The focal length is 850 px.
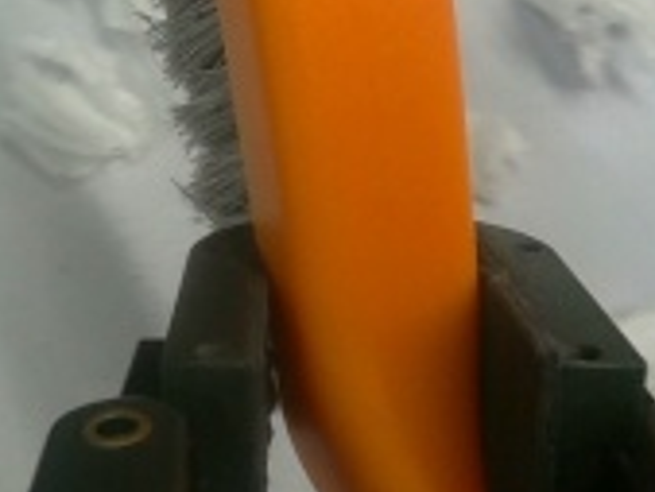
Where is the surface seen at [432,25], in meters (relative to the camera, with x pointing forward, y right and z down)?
(0.084, 0.010, -0.022)

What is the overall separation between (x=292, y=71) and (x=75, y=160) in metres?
0.165

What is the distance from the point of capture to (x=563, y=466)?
0.077 meters

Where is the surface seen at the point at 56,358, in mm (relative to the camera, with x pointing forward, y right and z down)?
(209, -69, 28)

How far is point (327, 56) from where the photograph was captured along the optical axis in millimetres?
83

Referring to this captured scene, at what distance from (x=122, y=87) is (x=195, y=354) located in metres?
0.186

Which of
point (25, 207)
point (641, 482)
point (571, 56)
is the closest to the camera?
point (641, 482)

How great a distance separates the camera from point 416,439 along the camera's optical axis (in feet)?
0.298

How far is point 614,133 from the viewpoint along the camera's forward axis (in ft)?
0.854

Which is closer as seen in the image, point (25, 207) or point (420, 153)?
point (420, 153)

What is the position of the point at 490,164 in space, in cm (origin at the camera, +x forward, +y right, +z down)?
(24.7, 4.7, -2.4)

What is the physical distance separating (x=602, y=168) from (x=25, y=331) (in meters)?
0.170

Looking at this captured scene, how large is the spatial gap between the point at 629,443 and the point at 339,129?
4.0 centimetres

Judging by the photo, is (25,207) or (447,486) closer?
(447,486)

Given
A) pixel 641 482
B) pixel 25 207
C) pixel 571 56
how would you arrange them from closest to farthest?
pixel 641 482, pixel 25 207, pixel 571 56

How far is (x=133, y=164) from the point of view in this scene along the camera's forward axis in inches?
9.30

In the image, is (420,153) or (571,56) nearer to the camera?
(420,153)

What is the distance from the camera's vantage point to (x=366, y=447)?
9.1 centimetres

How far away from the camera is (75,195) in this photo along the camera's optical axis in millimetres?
230

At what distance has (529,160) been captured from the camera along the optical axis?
9.94 inches

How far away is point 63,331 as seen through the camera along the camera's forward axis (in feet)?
0.698

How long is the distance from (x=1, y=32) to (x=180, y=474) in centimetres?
22.3

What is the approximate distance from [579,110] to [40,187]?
16.2 centimetres
